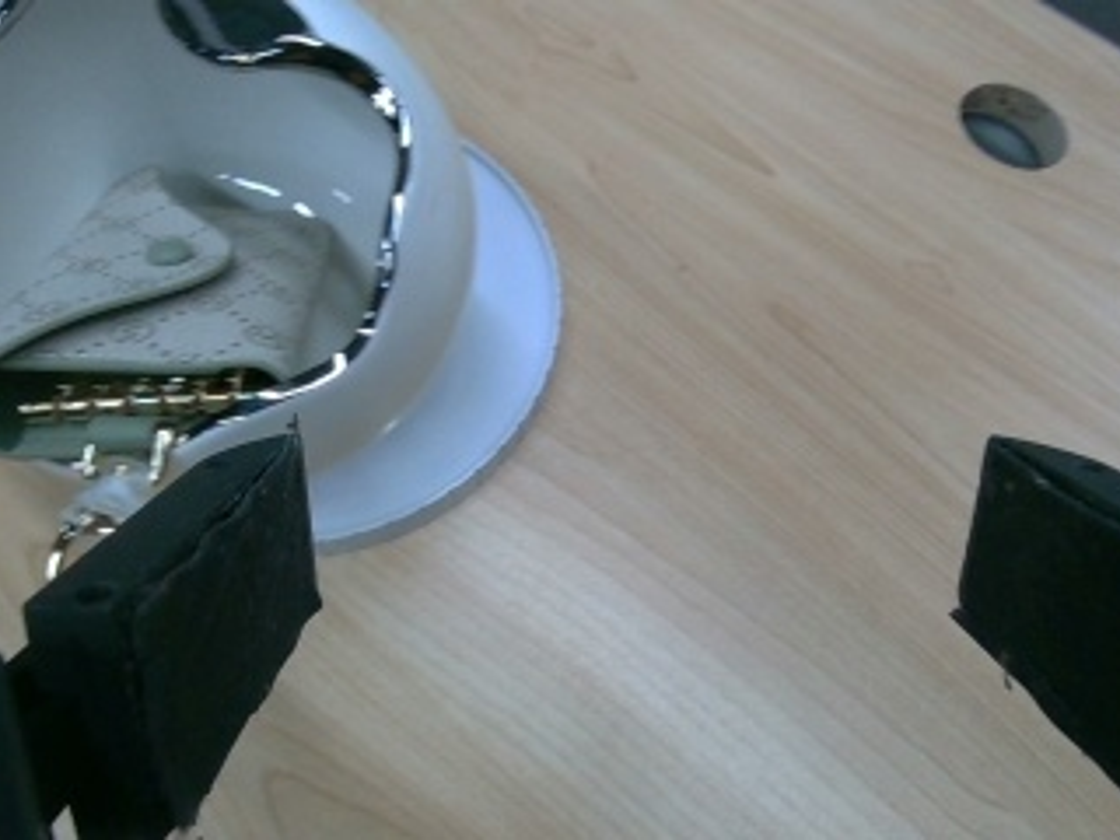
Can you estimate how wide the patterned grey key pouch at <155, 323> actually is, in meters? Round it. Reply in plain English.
The real-world width of the patterned grey key pouch at <155, 323> is close to 0.06 m.

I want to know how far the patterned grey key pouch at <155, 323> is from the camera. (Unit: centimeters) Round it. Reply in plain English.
The z-distance from the camera to the patterned grey key pouch at <155, 323> is 16 cm.

